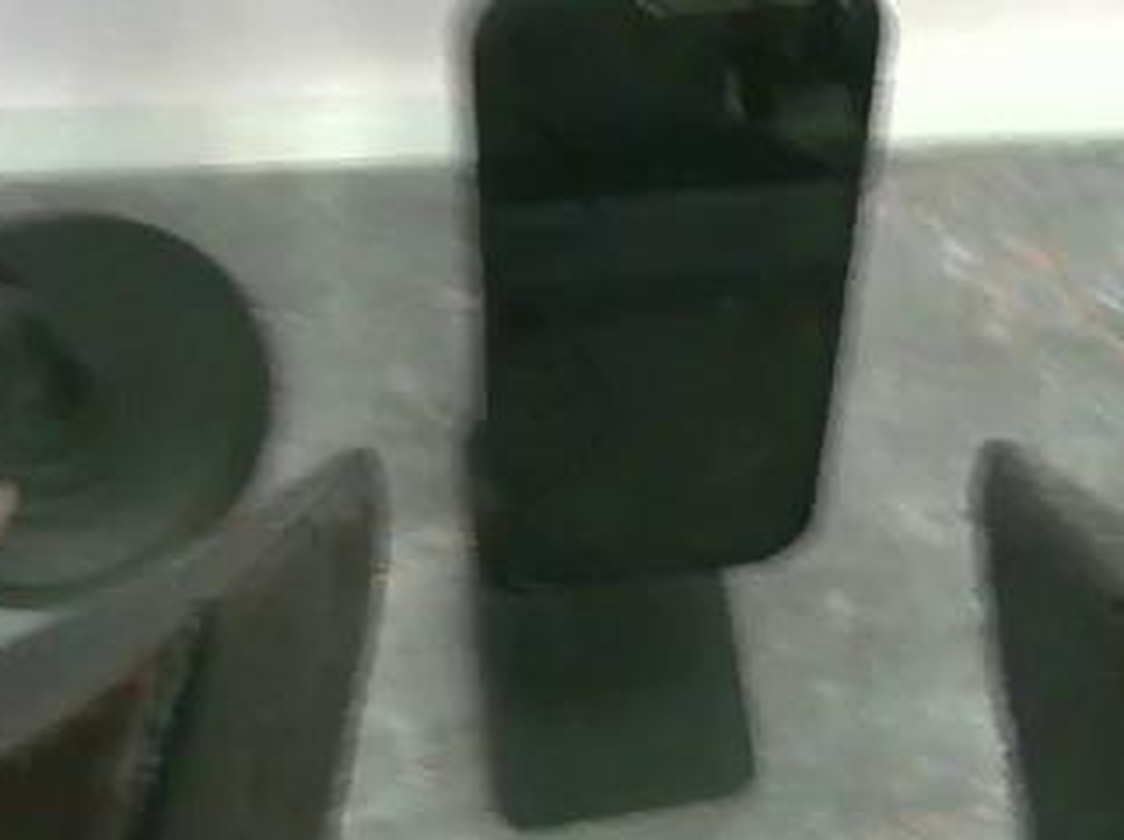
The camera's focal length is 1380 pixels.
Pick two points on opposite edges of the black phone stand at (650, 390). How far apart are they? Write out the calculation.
Physical size: about 7.3 cm
Edges: (483, 387), (833, 395)
Apparent size = sqrt((833 - 483)^2 + (395 - 387)^2) = 350 px
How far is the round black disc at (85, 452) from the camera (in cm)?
37.4
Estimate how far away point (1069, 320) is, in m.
0.444
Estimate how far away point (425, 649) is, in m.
0.370
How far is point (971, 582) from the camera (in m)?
0.402
